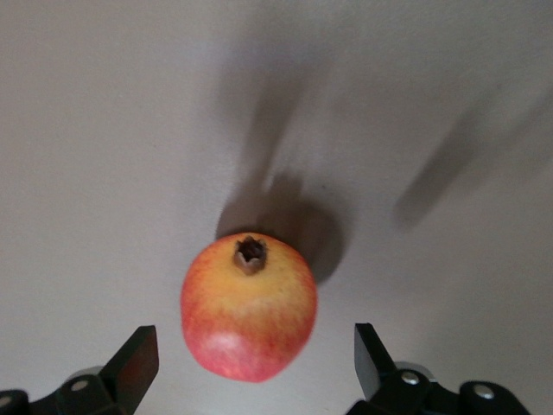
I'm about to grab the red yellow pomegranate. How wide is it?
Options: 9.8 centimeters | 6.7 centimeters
6.7 centimeters
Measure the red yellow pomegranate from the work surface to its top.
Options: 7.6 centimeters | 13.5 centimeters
7.6 centimeters
